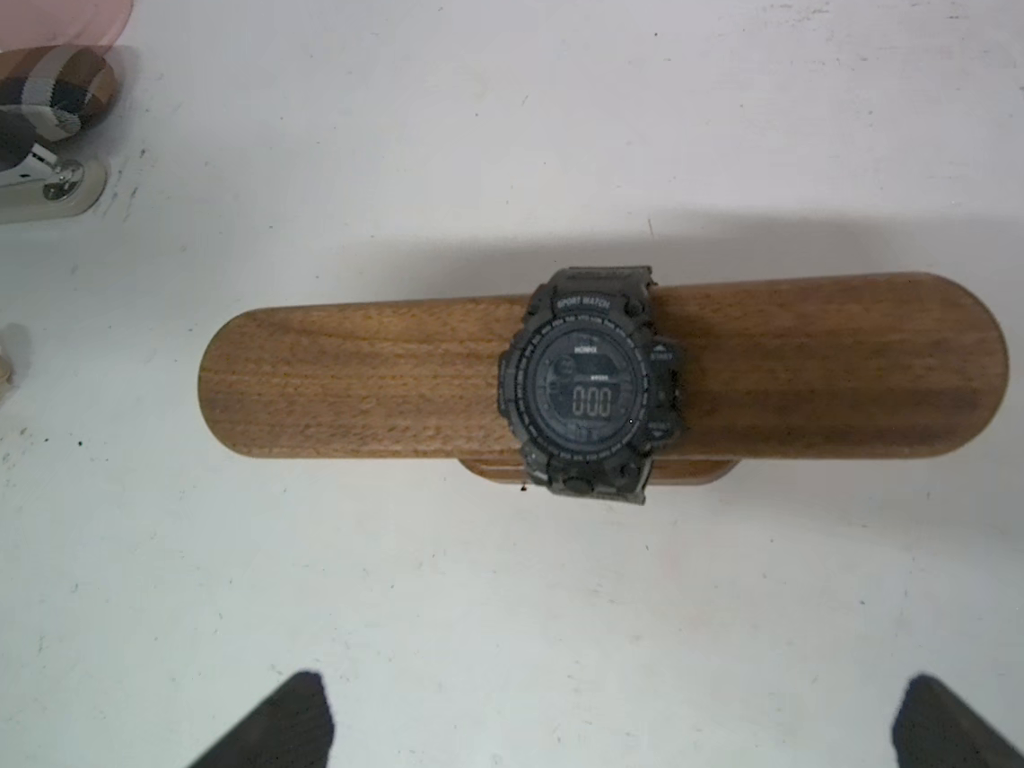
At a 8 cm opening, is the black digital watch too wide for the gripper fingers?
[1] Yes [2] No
[2]
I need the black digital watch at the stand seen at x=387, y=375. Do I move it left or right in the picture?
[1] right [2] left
[2]
